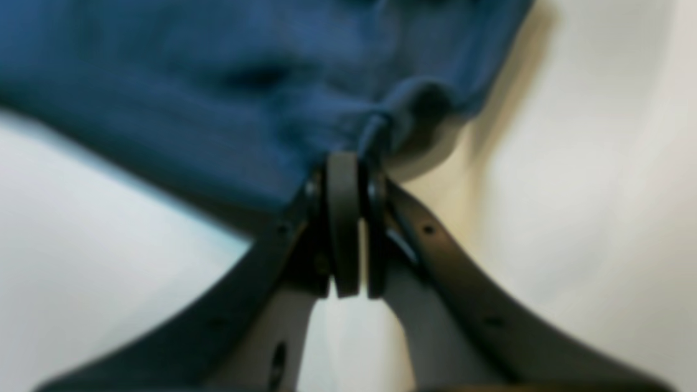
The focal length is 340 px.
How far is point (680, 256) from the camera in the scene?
0.523 feet

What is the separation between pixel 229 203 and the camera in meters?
0.145

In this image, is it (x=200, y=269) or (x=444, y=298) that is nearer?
(x=444, y=298)

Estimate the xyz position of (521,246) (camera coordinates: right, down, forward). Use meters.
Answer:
(0.080, 0.023, 0.155)

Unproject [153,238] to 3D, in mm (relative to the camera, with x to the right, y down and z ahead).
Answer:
(-82, 18, 145)

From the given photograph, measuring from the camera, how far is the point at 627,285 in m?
0.153

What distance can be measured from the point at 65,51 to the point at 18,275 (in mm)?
103

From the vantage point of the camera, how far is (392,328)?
0.140 metres

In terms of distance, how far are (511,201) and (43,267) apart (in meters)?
0.204

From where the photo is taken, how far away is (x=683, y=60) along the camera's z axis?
0.200 m

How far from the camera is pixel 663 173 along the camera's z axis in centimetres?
17.4

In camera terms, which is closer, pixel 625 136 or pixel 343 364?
pixel 343 364

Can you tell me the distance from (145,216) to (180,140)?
3.6 cm

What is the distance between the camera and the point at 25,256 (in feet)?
0.455

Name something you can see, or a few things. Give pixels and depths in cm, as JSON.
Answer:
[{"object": "t-shirt", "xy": [175, 73], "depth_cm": 16.6}, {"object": "table", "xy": [612, 196], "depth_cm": 16.7}]

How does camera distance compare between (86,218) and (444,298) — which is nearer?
(444,298)

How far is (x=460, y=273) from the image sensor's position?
67 millimetres

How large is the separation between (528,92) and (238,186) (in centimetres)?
15.8
